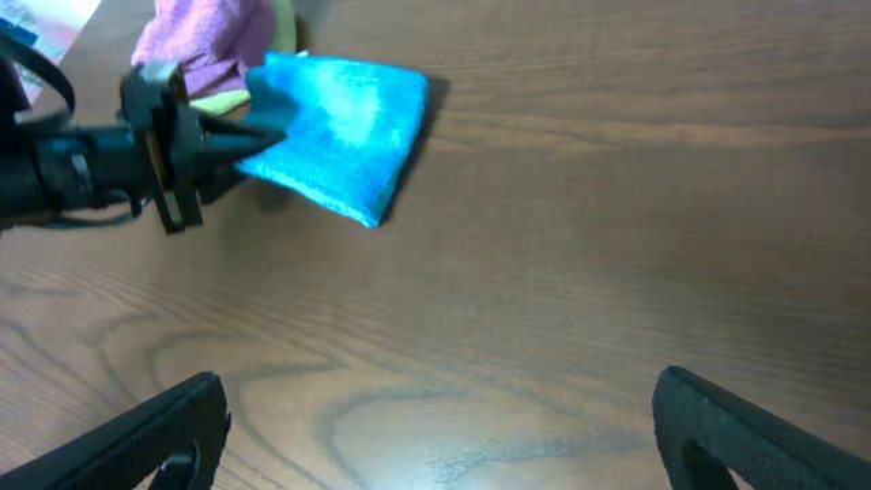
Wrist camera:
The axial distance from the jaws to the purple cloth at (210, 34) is 383 millimetres.
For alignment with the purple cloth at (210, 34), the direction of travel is left.
